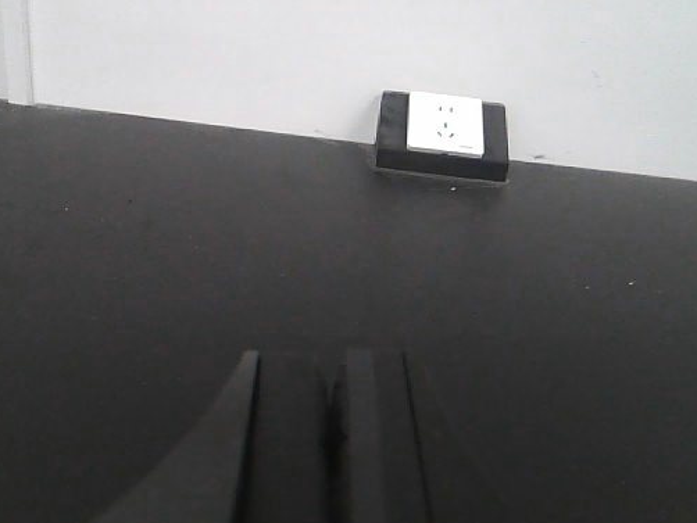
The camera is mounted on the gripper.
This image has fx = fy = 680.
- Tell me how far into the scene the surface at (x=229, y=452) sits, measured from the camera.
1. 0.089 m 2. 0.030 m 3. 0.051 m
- 1
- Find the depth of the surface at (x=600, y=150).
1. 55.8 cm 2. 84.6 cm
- 2
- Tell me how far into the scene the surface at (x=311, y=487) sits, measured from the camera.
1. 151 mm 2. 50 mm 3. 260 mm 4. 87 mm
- 4
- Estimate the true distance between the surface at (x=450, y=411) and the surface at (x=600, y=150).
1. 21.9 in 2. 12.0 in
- 1
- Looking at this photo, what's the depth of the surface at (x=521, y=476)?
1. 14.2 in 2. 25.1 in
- 1
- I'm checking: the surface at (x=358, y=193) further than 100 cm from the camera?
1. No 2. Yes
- 1
